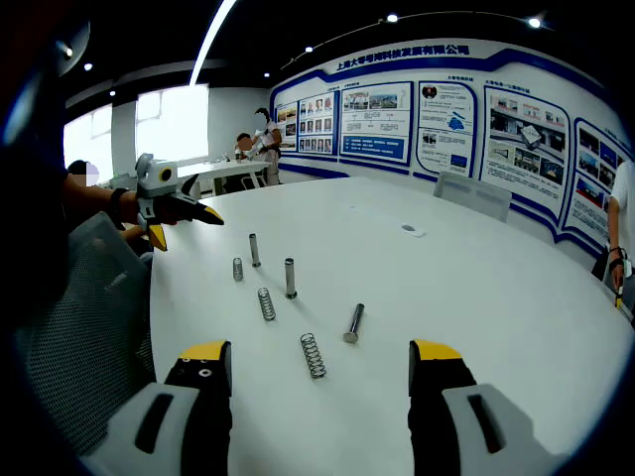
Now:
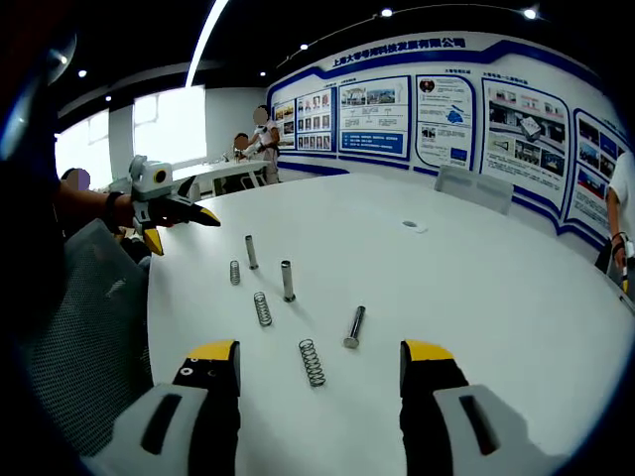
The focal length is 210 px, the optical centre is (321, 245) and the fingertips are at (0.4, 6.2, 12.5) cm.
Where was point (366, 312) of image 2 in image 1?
[364, 310]
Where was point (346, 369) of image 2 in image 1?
[347, 363]
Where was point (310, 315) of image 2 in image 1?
[311, 311]
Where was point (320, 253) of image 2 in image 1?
[321, 253]
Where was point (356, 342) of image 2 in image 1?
[355, 337]
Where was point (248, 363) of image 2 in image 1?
[249, 358]
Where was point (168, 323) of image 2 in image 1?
[169, 319]
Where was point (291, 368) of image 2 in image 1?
[292, 361]
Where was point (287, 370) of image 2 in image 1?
[288, 364]
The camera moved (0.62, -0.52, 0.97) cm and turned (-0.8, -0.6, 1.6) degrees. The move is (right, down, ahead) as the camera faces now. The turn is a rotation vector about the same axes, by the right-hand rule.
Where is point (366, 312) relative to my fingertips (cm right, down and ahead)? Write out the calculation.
Same point in image 1: (364, 310)
Lens distortion: small
Without the rotation = (364, 310) rotated by (0.8, 0.6, -1.6) degrees = (368, 306)
Parallax in y = 306 − 312 = -6 px, too small to triangulate
Estimated depth ≈ 25.4 cm
Right of the camera ≈ 5.7 cm
Down from the camera ≈ 8.5 cm
Offset = (right, down, depth) − fingertips = (5.7, 8.5, 25.4) − (0.4, 6.2, 12.5) = (5.3, 2.3, 12.9) cm
Between the fingers? no
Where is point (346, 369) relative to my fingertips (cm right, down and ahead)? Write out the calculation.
Same point in image 1: (347, 363)
Lens distortion: too large to triangulate
Estimated depth ≈ 18.2 cm
Right of the camera ≈ 2.5 cm
Down from the camera ≈ 12.3 cm
Offset = (right, down, depth) − fingertips = (2.5, 12.3, 18.2) − (0.4, 6.2, 12.5) = (2.1, 6.1, 5.7) cm
Between the fingers? no
